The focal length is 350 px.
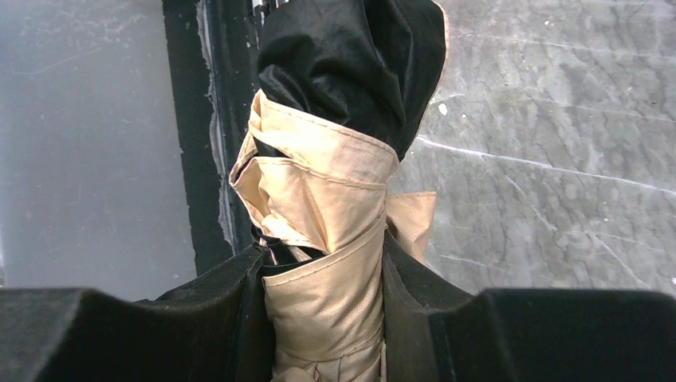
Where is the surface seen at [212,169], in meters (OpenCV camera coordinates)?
(-0.126, -0.019, 0.331)

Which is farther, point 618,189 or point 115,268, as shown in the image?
point 115,268

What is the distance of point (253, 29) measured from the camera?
12.25 inches

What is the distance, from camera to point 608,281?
21.2 cm

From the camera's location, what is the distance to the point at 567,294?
0.110ft

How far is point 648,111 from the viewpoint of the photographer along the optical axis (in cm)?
20.2

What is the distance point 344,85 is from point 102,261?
0.442 m

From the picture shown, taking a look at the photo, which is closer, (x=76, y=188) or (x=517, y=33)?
(x=517, y=33)

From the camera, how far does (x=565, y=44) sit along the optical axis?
0.712ft

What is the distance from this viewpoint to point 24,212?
18.67 inches

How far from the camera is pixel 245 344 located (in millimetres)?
77

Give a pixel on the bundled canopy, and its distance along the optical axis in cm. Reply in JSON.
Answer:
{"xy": [335, 183], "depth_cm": 8.7}

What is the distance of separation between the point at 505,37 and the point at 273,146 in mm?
212

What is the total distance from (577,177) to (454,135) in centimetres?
8.1

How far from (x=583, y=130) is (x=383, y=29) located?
0.602ft

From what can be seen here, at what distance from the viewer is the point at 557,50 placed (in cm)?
21.9

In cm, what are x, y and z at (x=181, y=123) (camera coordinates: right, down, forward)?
(-16.3, -6.6, 34.5)

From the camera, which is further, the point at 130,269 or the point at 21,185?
the point at 21,185
